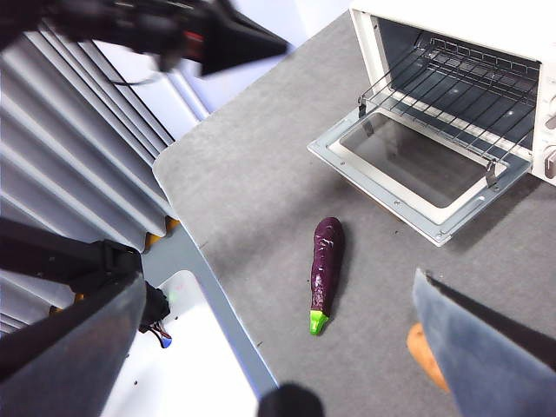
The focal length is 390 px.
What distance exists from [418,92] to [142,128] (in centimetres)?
116.1

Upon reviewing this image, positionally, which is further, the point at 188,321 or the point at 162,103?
the point at 162,103

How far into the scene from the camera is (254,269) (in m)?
0.613

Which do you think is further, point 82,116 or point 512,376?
point 82,116

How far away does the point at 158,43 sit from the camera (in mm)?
333

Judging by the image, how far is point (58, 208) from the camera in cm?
159.8

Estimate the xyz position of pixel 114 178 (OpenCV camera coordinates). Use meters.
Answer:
(-0.703, -0.118, 1.619)

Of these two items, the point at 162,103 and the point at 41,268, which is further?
the point at 162,103

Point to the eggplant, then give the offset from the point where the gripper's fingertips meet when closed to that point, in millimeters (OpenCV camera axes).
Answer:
(326, 268), offset (55, 54, 405)

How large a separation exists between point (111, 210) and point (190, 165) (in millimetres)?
1037

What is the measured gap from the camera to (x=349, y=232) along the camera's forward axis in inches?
23.02

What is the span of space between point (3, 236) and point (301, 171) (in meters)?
0.442

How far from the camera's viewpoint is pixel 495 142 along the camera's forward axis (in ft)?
1.662

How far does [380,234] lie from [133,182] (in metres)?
1.376

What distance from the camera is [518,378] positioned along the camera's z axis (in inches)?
3.36

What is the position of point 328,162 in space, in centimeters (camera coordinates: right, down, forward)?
(7.0, -7.1, 62.7)

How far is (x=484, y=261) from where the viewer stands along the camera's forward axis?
1.591 feet

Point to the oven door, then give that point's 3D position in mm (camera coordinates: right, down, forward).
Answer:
(417,178), at (201, -43, 594)

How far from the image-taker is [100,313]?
99 millimetres
